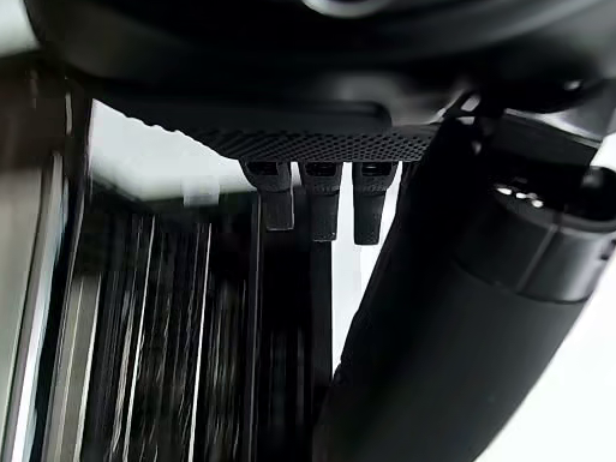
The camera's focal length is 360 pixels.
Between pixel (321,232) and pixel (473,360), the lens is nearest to pixel (473,360).
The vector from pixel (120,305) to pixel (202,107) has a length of 59.3 centimeters.
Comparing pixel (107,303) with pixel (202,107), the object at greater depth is pixel (107,303).
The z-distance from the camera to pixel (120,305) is 58.5 centimeters.
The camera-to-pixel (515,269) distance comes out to 5.9 centimeters.
